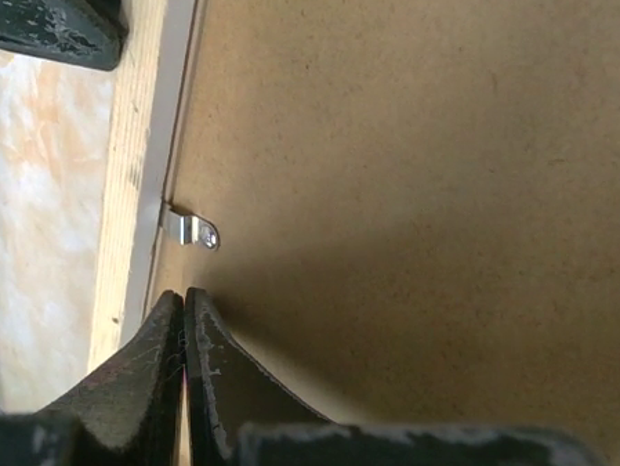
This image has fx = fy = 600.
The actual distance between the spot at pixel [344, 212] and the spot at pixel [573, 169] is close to 3.9 centimeters.
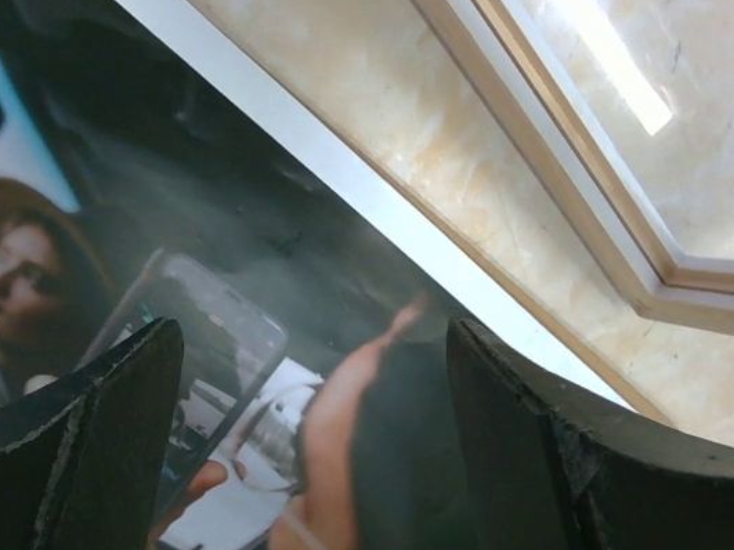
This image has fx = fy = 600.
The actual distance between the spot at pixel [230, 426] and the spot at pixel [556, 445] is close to 20.4 centimeters.
